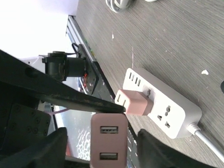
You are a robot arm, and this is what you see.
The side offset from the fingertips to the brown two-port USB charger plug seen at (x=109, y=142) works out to 0.6cm right.
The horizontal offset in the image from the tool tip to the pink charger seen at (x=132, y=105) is 4.4cm right.
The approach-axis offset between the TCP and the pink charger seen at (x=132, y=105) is 10.4cm.
